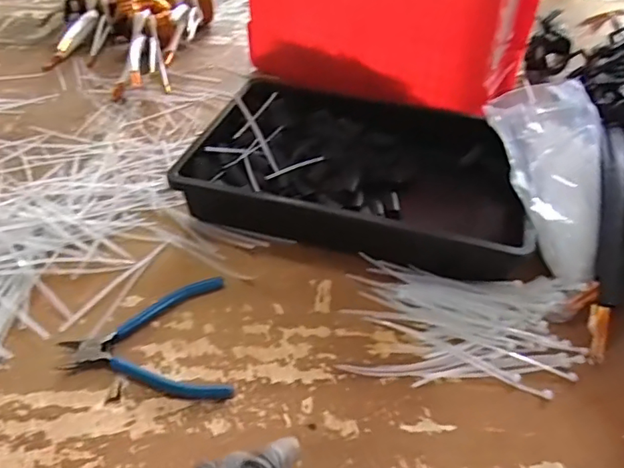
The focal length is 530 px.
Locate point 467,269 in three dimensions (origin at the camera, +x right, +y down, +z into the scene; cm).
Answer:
(15.3, 3.5, 51.1)

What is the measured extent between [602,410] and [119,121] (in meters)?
0.66

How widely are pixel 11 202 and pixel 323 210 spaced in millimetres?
332

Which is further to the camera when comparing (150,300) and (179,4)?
(179,4)

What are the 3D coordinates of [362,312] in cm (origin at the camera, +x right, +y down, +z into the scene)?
(4.8, 7.4, 49.8)

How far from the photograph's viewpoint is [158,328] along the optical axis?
1.585ft

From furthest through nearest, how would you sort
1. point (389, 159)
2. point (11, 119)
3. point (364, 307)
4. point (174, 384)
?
point (11, 119) → point (389, 159) → point (364, 307) → point (174, 384)

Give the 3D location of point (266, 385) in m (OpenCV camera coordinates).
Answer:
(-0.038, 0.126, 0.444)

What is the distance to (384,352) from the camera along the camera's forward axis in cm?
46.6

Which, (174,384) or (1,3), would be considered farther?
(1,3)

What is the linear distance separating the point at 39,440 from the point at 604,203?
55.6cm

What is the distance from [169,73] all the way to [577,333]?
686 mm

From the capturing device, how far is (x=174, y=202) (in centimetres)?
60.2

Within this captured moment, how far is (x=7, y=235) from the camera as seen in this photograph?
545 millimetres

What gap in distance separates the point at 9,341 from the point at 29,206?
16.5 centimetres

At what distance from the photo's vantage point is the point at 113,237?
559mm

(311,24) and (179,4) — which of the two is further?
(179,4)

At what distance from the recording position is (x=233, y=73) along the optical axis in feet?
2.78

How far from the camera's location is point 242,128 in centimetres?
64.8

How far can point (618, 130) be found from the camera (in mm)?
634

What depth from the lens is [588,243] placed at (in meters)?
0.51

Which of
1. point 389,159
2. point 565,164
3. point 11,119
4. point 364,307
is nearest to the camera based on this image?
point 364,307

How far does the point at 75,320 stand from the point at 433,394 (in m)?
0.32
